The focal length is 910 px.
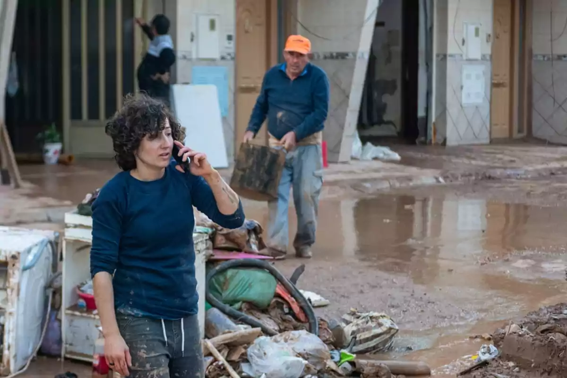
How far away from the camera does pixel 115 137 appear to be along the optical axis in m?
3.24

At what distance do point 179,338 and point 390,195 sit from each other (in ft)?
29.4

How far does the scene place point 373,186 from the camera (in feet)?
41.2

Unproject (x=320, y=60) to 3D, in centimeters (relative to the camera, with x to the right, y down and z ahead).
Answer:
(60, -208, 1479)

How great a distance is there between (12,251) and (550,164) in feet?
39.0

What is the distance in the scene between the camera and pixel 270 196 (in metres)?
7.59

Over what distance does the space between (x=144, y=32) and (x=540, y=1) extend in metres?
10.2

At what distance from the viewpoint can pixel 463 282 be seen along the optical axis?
7.08 meters

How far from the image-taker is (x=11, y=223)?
8.80m

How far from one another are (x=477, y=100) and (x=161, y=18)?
8590 millimetres

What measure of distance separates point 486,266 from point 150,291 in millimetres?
4948

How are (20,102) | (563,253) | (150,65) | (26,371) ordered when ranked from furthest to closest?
(20,102)
(150,65)
(563,253)
(26,371)

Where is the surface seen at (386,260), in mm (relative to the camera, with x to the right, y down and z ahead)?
(888, 618, 7871)

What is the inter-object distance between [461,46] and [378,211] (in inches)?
314

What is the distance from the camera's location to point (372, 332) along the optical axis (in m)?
5.40

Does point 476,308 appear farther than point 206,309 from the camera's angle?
Yes

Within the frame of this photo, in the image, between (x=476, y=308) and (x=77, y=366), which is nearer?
(x=77, y=366)

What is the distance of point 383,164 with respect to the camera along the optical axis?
1469 centimetres

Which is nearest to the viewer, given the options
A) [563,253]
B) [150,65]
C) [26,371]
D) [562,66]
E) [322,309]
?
[26,371]

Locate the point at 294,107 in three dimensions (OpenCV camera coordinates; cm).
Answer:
(9, -69, 766)

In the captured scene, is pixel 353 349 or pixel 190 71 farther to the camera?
pixel 190 71

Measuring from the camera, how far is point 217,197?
11.0 feet

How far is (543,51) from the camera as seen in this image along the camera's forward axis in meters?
19.7
